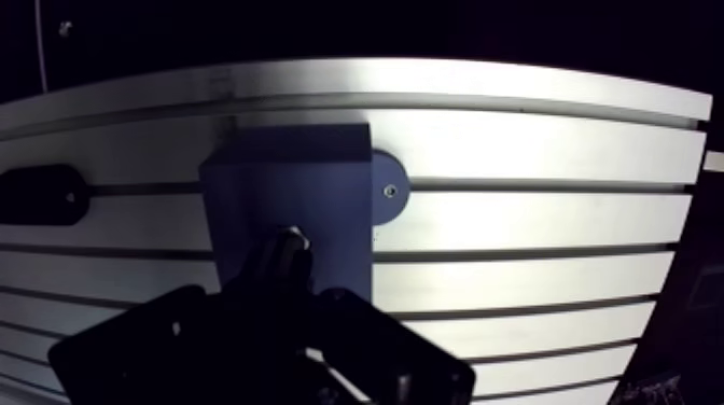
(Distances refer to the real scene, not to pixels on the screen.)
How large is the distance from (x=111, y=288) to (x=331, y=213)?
22.2cm

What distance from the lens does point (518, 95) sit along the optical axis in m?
0.217

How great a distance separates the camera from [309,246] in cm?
18.1

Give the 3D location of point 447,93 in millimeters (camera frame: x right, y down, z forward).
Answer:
(50, -67, 219)

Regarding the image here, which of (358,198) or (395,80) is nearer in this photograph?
(358,198)

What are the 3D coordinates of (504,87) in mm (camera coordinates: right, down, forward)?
(83, -71, 216)

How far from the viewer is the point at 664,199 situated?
24.3cm

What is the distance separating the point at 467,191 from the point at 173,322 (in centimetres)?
18.4

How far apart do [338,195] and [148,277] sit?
0.624 ft

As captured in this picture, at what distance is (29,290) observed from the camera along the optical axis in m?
0.291

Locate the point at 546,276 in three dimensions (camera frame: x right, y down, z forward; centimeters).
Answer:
(13.5, 4.5, 27.1)

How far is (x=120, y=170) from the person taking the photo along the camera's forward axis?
0.241 m

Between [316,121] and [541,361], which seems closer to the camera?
[316,121]

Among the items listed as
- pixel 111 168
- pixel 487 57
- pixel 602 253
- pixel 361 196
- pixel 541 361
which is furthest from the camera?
pixel 541 361

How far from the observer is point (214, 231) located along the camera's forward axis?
178mm

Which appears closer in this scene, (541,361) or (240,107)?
(240,107)

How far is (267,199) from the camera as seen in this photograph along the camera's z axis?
17.2 cm

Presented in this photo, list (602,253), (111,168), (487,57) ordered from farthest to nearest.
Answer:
(602,253) → (111,168) → (487,57)

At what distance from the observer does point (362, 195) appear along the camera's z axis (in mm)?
170

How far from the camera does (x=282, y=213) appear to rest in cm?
17.5

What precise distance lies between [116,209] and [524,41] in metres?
0.284

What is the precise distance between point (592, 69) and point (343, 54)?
0.489 ft

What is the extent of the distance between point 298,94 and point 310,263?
0.336ft
